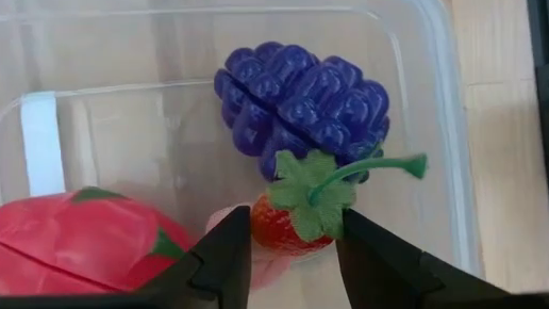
Operator: Could you estimate how far the small red strawberry located at (290, 222) is from the camera in mm?
Robot: 92 millimeters
Operator: Could you estimate how far the spot at pixel (250, 227) is from the camera in mm?
Robot: 98 millimeters
Operator: Could you estimate how far the spot at pixel (362, 269) is from the camera in mm?
Robot: 84 millimeters
